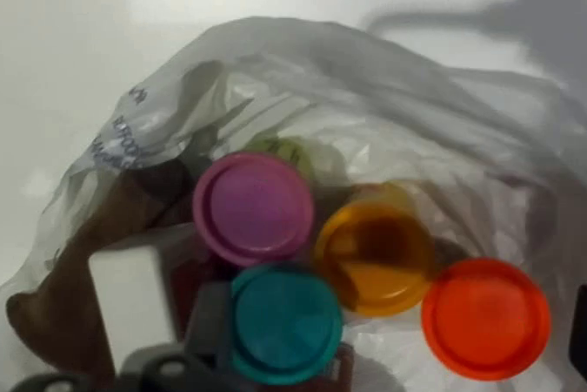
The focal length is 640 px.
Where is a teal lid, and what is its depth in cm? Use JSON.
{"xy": [287, 320], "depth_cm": 25.6}
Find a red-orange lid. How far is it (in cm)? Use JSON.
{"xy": [484, 308], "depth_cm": 26.2}
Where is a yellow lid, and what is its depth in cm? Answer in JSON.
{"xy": [372, 252], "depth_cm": 26.2}
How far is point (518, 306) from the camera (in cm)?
25.9
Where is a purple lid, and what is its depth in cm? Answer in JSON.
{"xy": [252, 199], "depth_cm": 26.6}
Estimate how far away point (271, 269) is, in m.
0.25
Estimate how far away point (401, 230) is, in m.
0.26
